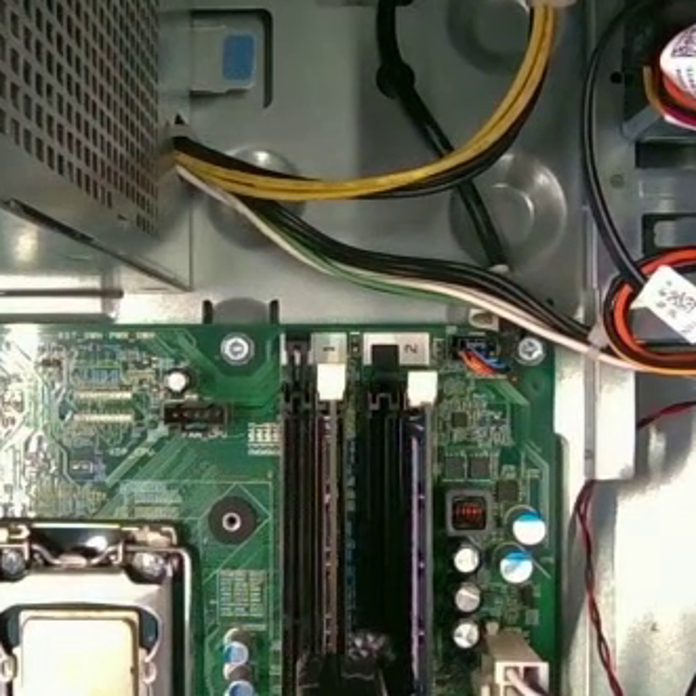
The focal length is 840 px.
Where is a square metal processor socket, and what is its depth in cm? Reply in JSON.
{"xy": [76, 657], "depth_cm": 20.6}
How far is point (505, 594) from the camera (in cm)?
20.4
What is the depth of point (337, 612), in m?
0.201
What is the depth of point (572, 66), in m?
0.215
